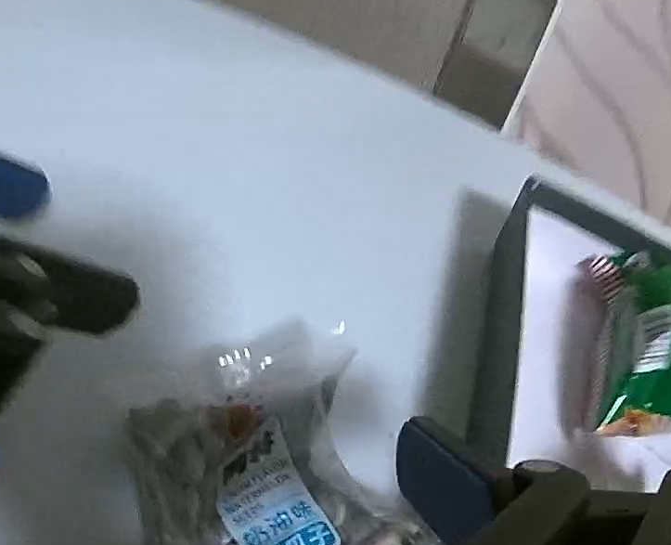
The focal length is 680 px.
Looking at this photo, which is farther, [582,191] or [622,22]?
[622,22]

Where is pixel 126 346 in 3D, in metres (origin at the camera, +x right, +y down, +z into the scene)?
(-0.064, 0.023, 0.208)

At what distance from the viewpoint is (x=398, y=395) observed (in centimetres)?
23.1

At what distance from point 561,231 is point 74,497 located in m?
0.23

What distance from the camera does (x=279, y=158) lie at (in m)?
0.31

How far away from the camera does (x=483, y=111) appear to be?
18.69 inches

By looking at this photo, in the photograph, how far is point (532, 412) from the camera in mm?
239

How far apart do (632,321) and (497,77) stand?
26.1 cm

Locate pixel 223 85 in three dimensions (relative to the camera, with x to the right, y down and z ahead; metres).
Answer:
(-0.055, -0.095, 0.343)

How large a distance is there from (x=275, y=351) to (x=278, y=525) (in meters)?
0.07

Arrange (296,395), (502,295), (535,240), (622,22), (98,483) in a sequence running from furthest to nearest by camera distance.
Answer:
(622,22) > (535,240) > (502,295) > (296,395) > (98,483)

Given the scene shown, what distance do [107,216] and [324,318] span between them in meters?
0.09

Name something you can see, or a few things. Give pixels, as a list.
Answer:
- box [502, 331]
- clear seed packet [256, 471]

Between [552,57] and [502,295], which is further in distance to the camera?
[552,57]

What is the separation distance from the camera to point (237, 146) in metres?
0.31

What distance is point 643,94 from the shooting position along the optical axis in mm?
477

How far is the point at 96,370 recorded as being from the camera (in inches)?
7.77

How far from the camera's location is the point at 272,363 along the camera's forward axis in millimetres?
223
